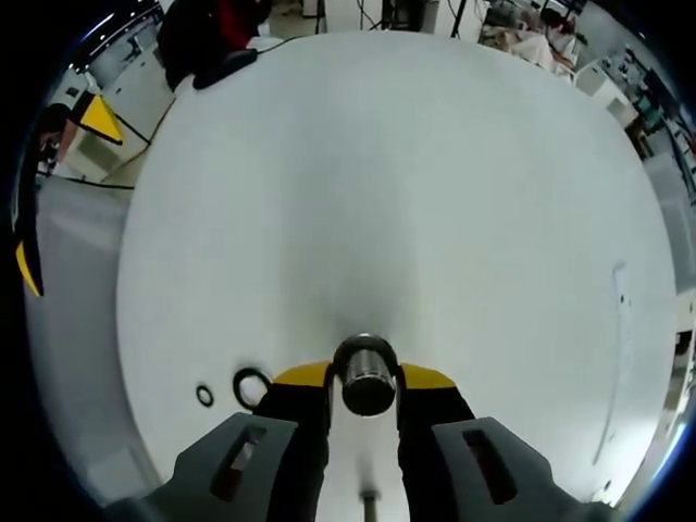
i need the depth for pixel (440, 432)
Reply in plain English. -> Pixel (440, 432) is at a depth of 53 millimeters.
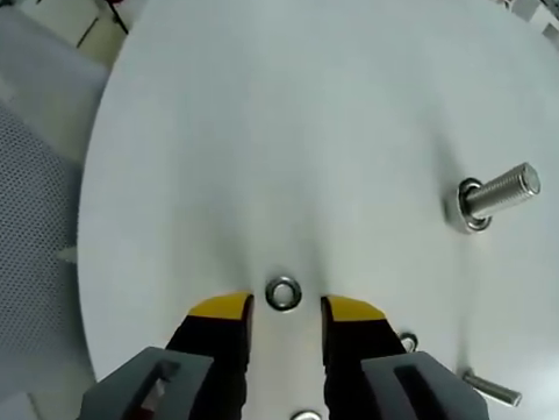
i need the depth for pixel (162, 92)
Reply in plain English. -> Pixel (162, 92) is at a depth of 156 millimeters.
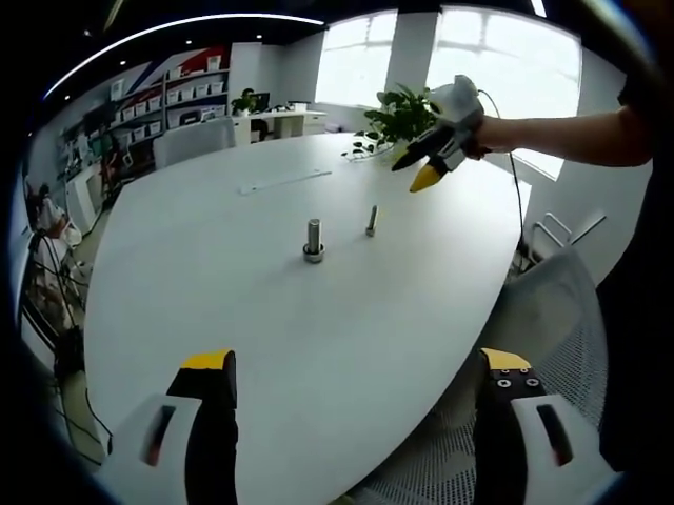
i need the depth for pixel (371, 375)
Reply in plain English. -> Pixel (371, 375) is at a depth of 214 millimeters.
